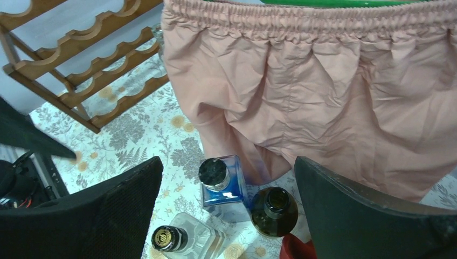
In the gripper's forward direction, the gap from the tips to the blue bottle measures 0.043 meters.
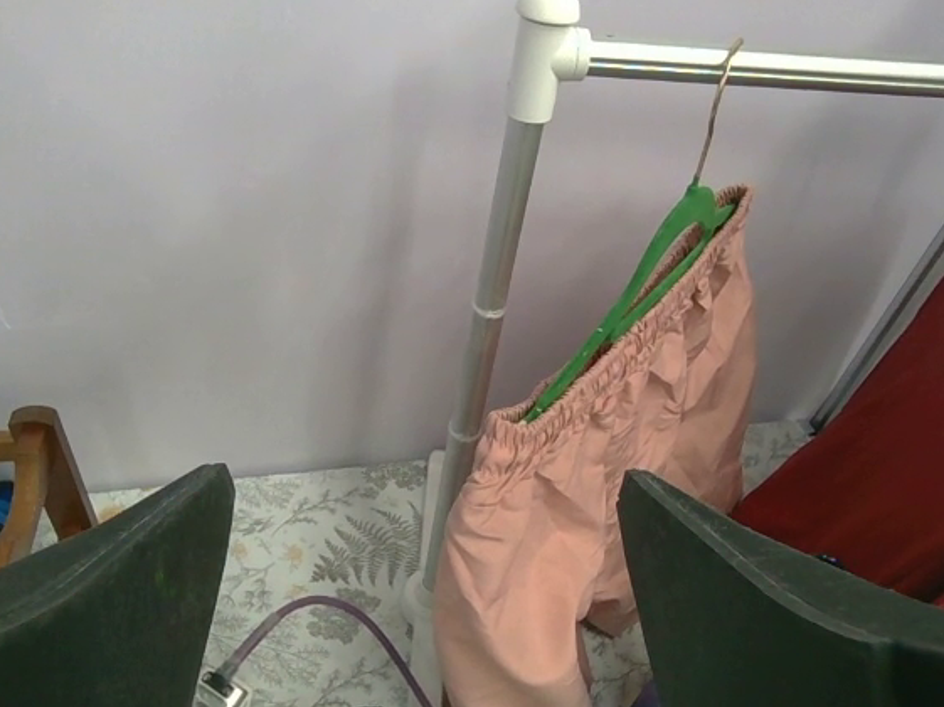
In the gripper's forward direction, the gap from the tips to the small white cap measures 0.282 meters.
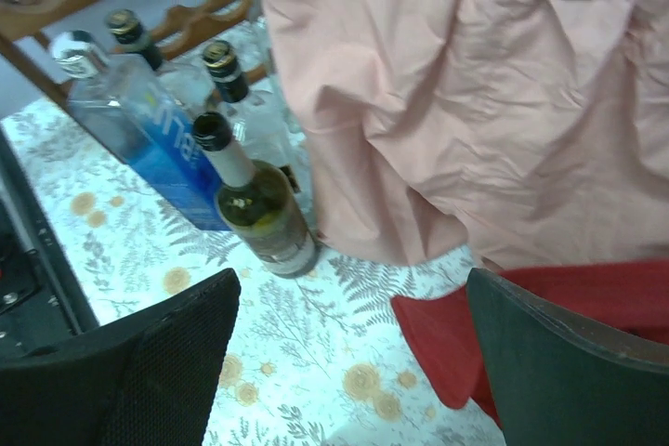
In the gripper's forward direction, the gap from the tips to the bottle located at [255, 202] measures 0.175 meters.
